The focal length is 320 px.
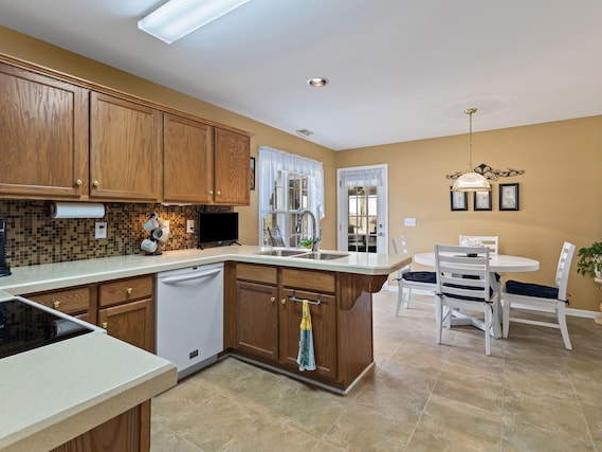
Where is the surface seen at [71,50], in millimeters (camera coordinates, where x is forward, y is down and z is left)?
(2320, -1262, 1648)

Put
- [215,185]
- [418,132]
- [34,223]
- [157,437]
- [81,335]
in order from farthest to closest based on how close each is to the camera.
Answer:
[418,132] → [215,185] → [34,223] → [157,437] → [81,335]

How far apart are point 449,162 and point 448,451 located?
395cm

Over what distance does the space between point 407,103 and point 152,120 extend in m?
2.48

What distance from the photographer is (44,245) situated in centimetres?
218

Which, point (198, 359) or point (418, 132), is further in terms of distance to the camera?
point (418, 132)

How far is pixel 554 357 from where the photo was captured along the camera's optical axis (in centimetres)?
267

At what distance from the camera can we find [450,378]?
236cm

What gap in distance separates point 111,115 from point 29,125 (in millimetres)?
483

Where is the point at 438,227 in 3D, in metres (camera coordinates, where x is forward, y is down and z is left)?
(4.77, 0.02, -2.07)

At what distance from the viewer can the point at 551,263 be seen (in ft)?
13.1

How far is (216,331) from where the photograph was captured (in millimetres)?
2536

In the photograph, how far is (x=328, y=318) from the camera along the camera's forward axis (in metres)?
2.16

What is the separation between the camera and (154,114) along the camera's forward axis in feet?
8.13

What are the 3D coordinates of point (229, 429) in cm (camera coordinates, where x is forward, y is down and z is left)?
(182, 115, 41)

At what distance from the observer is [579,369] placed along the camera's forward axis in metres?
2.44

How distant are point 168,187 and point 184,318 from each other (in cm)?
103

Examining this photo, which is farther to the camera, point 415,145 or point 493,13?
point 415,145

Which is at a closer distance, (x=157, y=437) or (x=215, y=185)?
(x=157, y=437)

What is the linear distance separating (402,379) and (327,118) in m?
2.90

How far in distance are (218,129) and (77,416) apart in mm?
2745

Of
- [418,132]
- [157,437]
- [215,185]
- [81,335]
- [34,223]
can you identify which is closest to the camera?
[81,335]

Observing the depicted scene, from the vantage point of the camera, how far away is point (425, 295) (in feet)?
15.4
